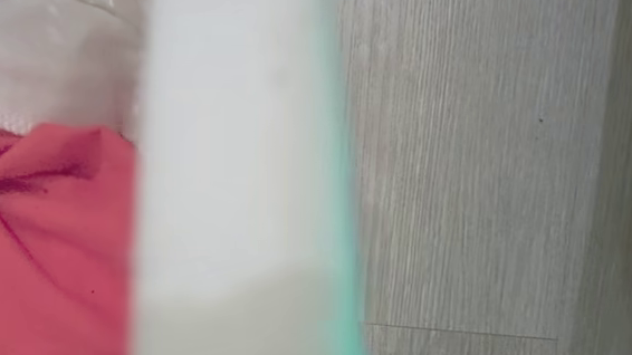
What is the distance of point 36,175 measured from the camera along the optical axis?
0.144 meters

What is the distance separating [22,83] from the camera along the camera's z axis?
144 millimetres

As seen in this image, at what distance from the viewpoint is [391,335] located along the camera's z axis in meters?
0.302

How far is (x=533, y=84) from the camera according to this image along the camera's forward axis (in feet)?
1.013

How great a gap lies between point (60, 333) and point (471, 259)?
0.226 meters

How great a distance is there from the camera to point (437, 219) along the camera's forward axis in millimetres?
306

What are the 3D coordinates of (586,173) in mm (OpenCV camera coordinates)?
(140, -1, 307)

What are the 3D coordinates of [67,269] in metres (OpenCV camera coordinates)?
(-0.068, 0.025, 0.141)

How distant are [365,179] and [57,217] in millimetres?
192

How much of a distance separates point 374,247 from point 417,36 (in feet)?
0.379

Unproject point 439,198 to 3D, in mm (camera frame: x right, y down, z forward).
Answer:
(65, 12, 306)

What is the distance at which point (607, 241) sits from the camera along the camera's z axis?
1.005 ft

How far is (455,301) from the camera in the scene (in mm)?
304

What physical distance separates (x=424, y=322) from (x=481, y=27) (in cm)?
16.0

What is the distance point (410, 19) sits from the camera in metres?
0.309

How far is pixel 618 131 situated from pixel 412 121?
10.5cm

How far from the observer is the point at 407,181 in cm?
30.7
